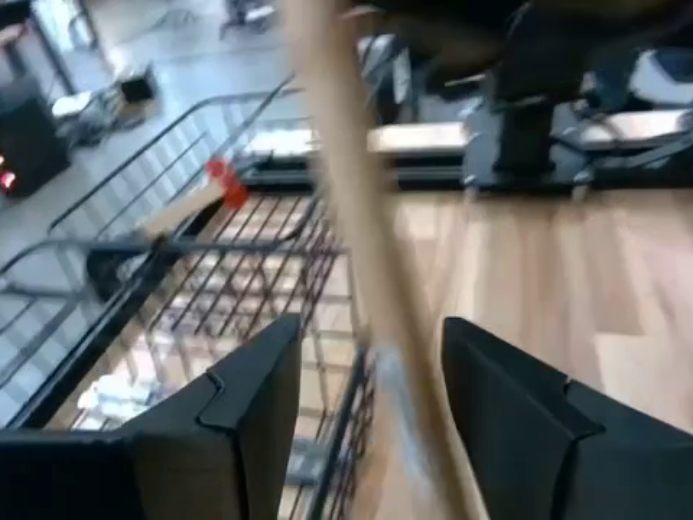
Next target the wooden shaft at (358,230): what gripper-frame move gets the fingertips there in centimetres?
0.5 centimeters to the left, 3.2 centimeters up and 1.5 centimeters back
